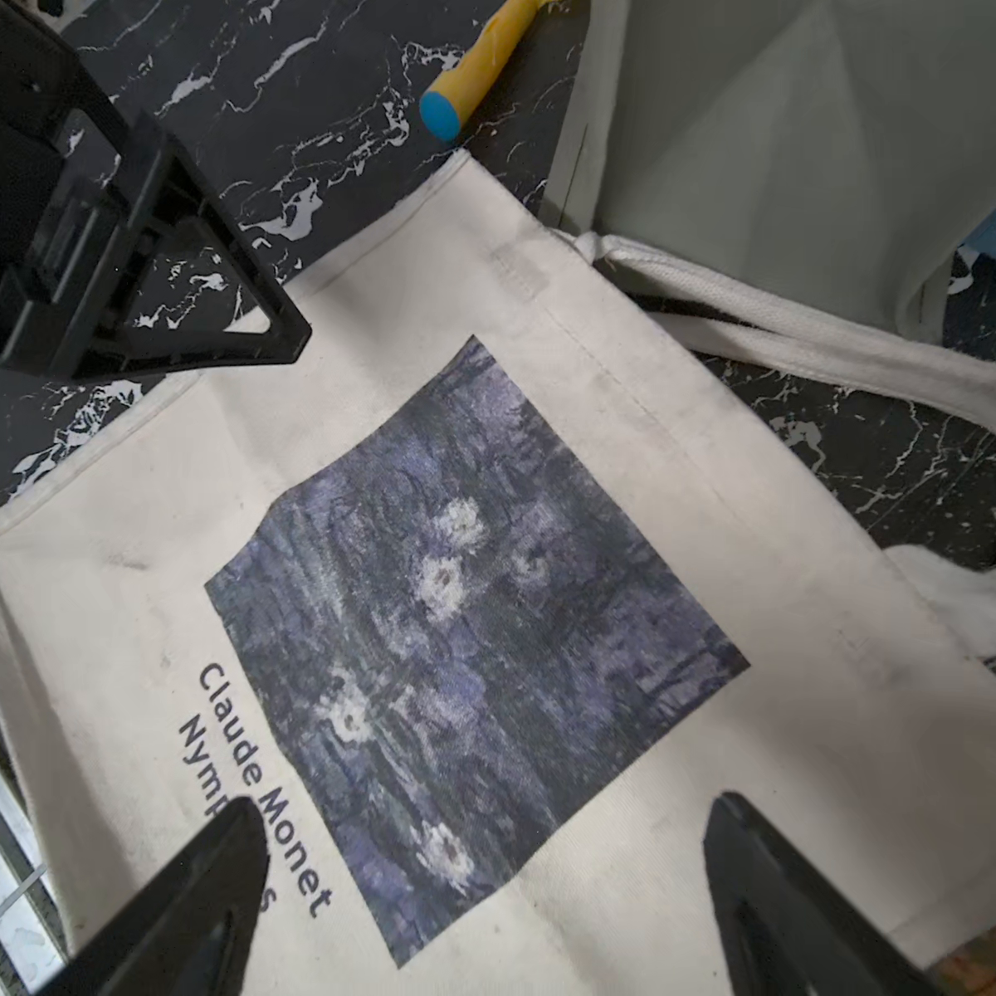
**Question:** Going by the picture, should the canvas bag located at 205,578 be shifted right or left to make it more off-centre?
**Answer:** left

**Question:** After flipping this image so left swaps with right, is the canvas bag located at 205,578 on the right or left?
**Answer:** right

